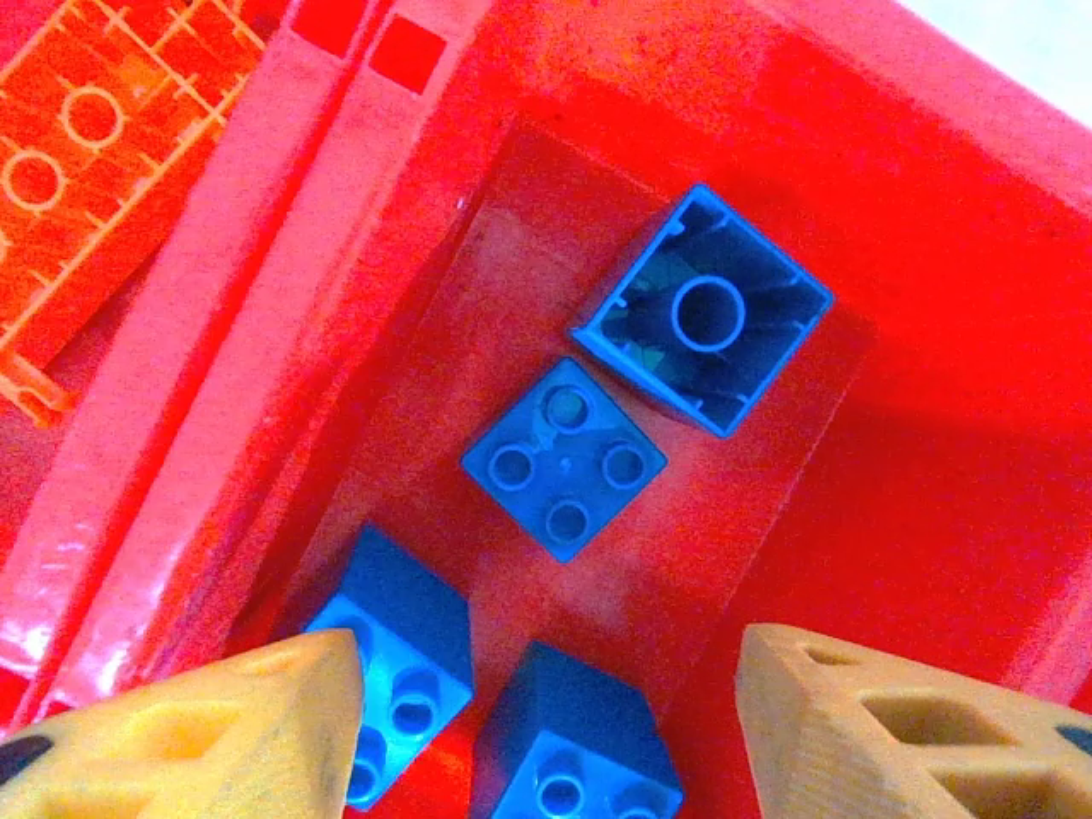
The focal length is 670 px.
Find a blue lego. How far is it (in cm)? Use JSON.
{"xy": [570, 746], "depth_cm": 12.6}
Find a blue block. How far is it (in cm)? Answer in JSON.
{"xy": [710, 311], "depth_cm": 12.3}
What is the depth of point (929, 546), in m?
0.116
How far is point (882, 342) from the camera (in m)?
0.156
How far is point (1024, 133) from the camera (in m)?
0.080
